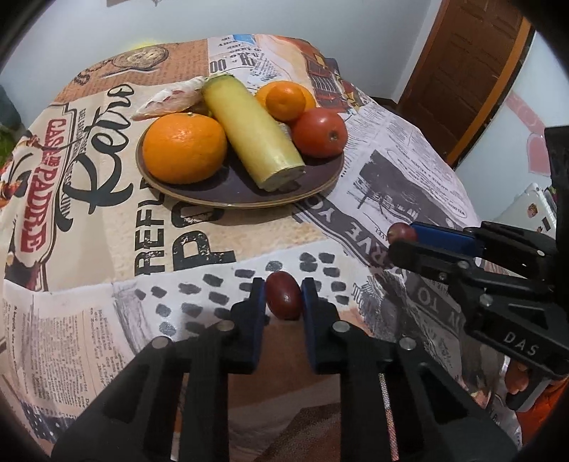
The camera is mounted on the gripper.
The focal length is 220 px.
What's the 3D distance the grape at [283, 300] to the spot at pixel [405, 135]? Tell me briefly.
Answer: About 0.307 meters.
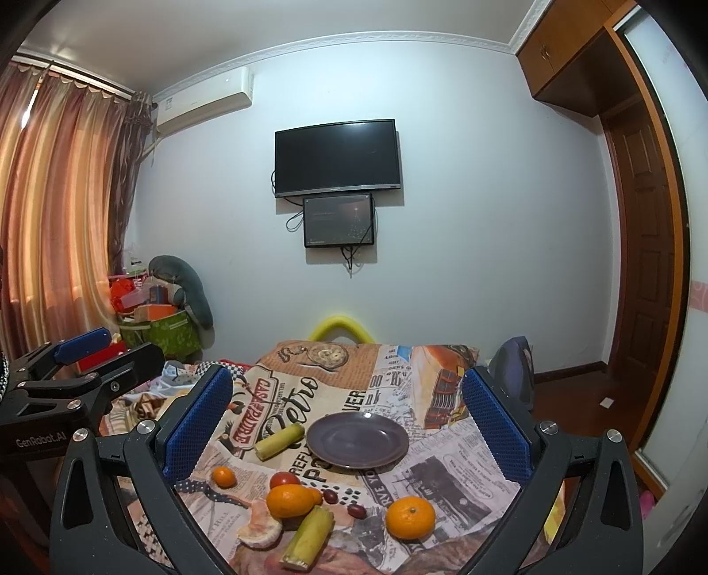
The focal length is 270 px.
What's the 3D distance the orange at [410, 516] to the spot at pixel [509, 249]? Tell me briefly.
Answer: About 1.588 meters.
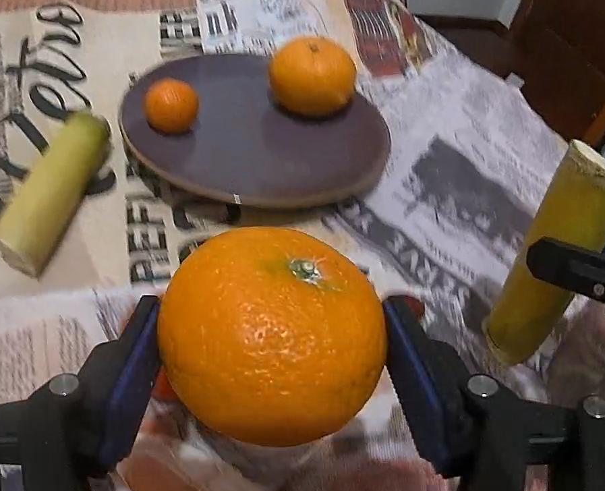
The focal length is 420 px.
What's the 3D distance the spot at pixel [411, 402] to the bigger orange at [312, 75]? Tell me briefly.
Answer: About 0.251 meters.
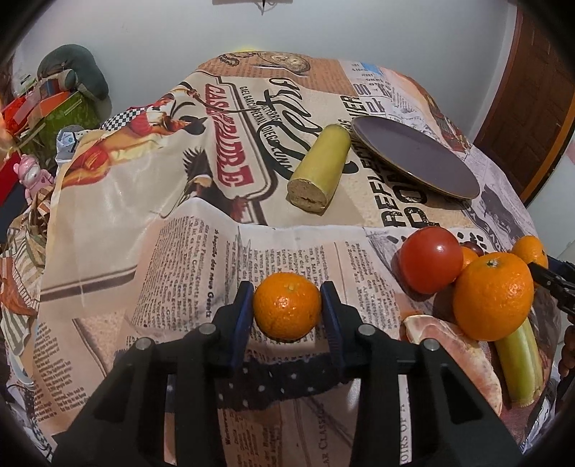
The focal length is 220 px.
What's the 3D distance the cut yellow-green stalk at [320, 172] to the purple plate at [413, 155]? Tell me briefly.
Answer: About 0.178 meters.
